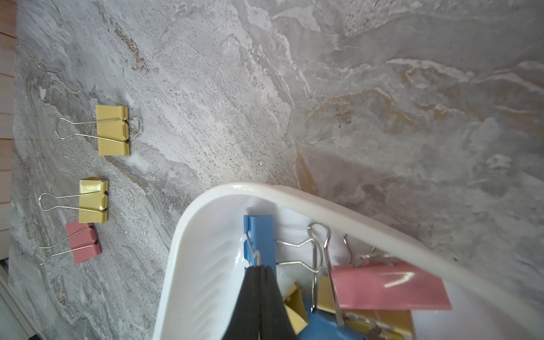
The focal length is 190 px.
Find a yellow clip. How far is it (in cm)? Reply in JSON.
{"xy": [93, 202], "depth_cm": 22.3}
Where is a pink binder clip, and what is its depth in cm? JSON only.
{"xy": [376, 286], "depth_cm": 10.1}
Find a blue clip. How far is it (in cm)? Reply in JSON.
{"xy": [257, 224], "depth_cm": 13.1}
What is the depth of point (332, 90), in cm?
12.7
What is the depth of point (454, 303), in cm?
10.8
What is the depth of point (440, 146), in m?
0.107
